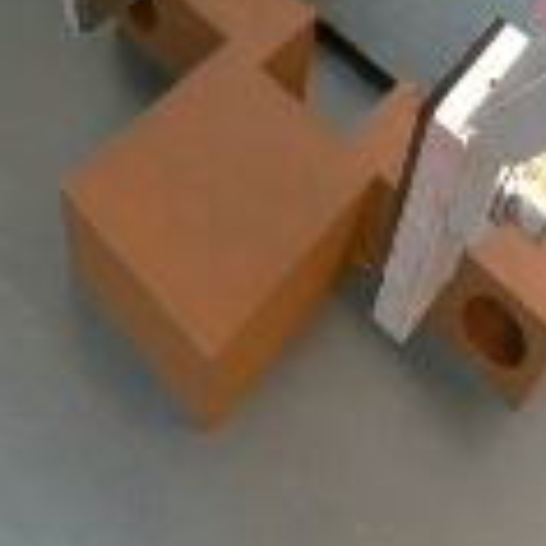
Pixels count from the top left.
Input: If you stretched a string from the surface at (x=145, y=20) straight to the surface at (x=150, y=386), how long would it be in cm? Round it. Reply in plain English.
Output: Taking depth into account, the surface at (x=145, y=20) and the surface at (x=150, y=386) are 11 centimetres apart.
Input: 10 centimetres: is the surface at (x=150, y=386) farther than that from the camera? Reply YES or NO.
Output: YES.
Input: Depth estimate for the surface at (x=335, y=506), please. Report lengths in cm. Round it. Reply in plain English.
Output: From the lens, the surface at (x=335, y=506) is about 20 centimetres away.
Input: Less than 7.6 centimetres between the lens and the surface at (x=474, y=99)? Reply YES or NO.
Output: NO.
Input: Distance of the surface at (x=159, y=330) from the lens in cm? Round it. Reply in plain English.
Output: Relative to the camera, the surface at (x=159, y=330) sits at a depth of 19 centimetres.
